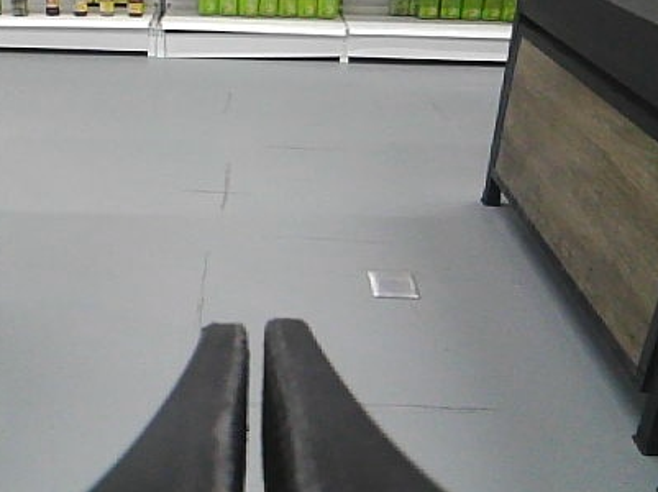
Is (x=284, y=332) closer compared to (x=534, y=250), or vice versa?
(x=284, y=332)

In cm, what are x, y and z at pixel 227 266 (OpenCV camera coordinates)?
(-26.3, 5.4, 209.5)

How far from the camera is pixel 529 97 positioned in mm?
2176

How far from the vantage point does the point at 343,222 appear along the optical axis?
237.3 cm

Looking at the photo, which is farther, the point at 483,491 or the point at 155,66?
the point at 155,66

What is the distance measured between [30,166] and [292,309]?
45.82 inches

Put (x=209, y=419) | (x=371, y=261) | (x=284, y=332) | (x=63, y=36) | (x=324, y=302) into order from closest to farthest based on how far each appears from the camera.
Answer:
(x=209, y=419) < (x=284, y=332) < (x=324, y=302) < (x=371, y=261) < (x=63, y=36)

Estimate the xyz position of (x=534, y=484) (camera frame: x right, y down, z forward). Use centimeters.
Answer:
(34.8, 40.8, 149.4)

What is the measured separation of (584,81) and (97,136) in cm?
174.8

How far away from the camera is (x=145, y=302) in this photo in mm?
1916

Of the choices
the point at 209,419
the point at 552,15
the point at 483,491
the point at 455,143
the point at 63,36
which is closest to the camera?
the point at 209,419

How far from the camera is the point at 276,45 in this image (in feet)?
12.721

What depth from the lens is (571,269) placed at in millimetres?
1899

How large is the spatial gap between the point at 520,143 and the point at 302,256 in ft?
2.173

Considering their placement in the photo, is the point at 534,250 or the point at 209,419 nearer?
the point at 209,419

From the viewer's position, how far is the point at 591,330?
1953 mm

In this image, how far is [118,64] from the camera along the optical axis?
3.705m

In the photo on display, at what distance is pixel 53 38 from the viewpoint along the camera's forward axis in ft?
12.355

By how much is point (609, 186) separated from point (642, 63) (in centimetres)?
33.9

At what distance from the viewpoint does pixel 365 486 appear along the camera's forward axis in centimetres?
7.9

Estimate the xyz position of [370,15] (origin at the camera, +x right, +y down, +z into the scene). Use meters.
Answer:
(0.211, -1.182, 4.133)

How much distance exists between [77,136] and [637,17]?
6.593 feet

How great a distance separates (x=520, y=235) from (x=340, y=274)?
1.902ft
